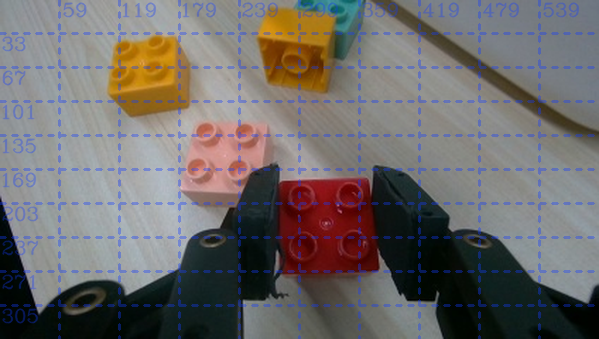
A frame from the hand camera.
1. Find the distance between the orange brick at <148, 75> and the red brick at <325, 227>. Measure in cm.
They're about 10.6 cm apart.
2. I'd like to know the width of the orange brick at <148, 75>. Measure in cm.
Around 3.7 cm, I'd say.
